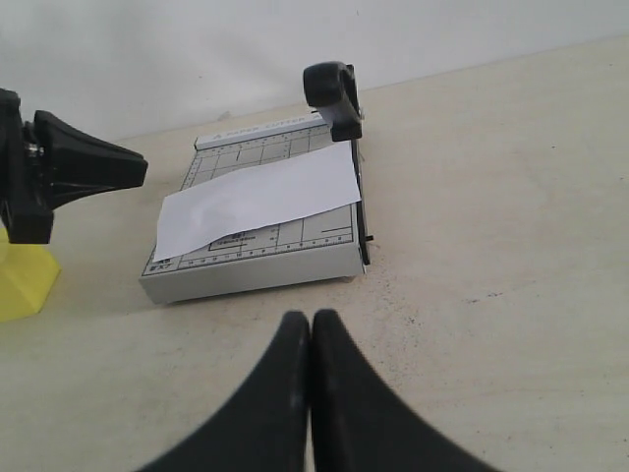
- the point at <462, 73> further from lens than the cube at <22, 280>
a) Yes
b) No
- a
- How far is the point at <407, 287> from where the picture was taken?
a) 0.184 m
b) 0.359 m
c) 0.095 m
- b
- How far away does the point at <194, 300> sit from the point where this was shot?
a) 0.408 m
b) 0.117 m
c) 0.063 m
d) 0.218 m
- a
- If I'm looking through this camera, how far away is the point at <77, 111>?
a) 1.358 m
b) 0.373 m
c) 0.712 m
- c
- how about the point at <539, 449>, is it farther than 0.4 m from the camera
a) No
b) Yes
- a
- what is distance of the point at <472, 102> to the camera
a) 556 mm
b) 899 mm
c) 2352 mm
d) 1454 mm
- a
